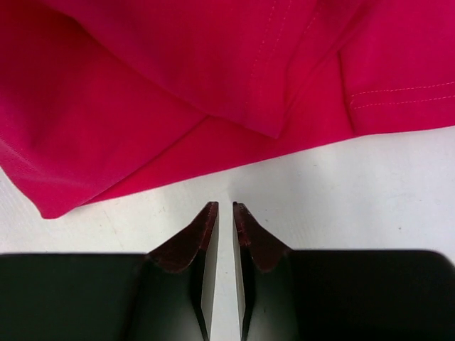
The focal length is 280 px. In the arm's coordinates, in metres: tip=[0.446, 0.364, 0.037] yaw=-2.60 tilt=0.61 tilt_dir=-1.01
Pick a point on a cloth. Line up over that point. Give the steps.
Cloth: pixel (131, 96)
Where the gripper would land: (226, 193)
Offset right in the picture ≈ -0.047 m
Offset up in the picture ≈ 0.058 m
Picture right, in the arm's axes = (cos(yaw), sin(yaw)) = (cos(-2.60), sin(-2.60)) = (-0.857, -0.516)
Picture up, in the arm's axes = (-sin(yaw), cos(yaw)) = (0.516, -0.857)
Move = offset right × picture right + offset up × picture up = -0.047 × (-0.857, -0.516) + 0.058 × (0.516, -0.857) = (0.070, -0.025) m
Goal = tip + move = (0.446, 0.364) + (0.070, -0.025) = (0.516, 0.339) m
Length of the move = √(0.070² + (-0.025)²) = 0.074 m
Lined up to begin with (within 0.02 m)? 0.074 ≥ 0.02, so no
